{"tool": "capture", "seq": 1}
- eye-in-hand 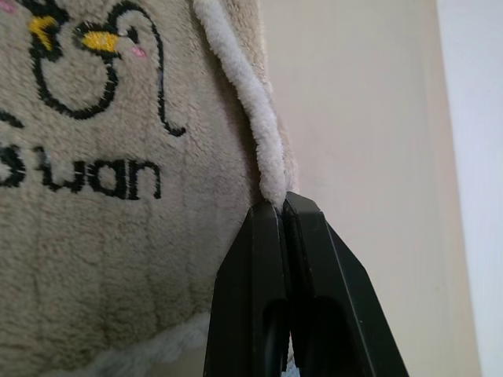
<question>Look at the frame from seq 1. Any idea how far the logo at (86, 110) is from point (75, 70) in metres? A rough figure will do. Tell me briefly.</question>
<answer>I get 0.01 m.</answer>
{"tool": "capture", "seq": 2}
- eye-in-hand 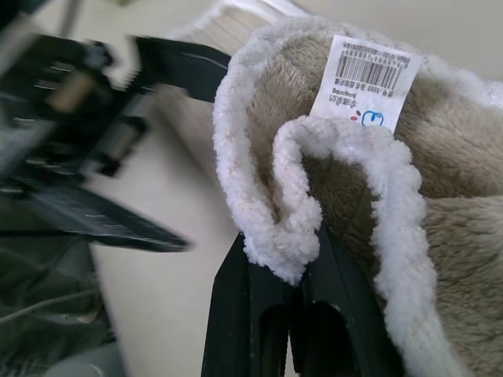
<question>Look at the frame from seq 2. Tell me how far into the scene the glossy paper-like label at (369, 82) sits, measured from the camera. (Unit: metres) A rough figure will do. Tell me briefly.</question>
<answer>It's roughly 0.10 m from the lens.</answer>
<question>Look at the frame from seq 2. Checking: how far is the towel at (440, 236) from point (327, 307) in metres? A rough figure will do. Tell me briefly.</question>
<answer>Straight line: 0.04 m.</answer>
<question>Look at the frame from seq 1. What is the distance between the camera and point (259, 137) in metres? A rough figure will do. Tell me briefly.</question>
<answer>The camera is 0.09 m from point (259, 137).</answer>
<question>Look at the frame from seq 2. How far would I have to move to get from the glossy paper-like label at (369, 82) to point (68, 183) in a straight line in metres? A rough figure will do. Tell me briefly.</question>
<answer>Roughly 0.11 m in a straight line.</answer>
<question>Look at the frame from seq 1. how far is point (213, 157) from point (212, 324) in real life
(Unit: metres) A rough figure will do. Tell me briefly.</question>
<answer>Roughly 0.05 m.</answer>
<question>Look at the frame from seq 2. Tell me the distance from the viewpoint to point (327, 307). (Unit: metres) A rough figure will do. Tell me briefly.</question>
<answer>That's 0.06 m.</answer>
